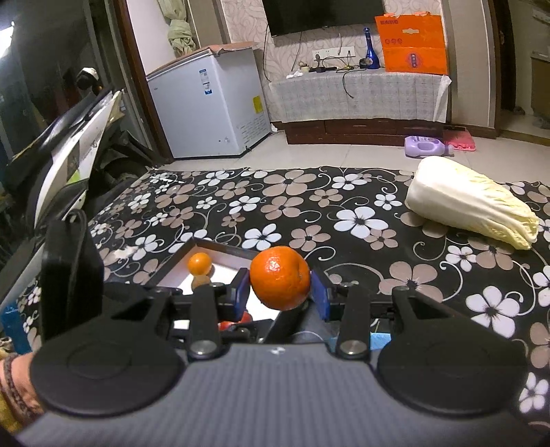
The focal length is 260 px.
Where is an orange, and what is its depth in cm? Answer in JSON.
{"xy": [279, 273], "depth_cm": 12.6}
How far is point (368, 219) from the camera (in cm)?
35.0
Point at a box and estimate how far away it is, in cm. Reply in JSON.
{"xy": [413, 41], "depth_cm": 108.6}
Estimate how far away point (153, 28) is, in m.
1.715
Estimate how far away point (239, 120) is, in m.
1.855
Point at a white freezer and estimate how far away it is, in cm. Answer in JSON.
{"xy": [209, 98], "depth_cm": 170.2}
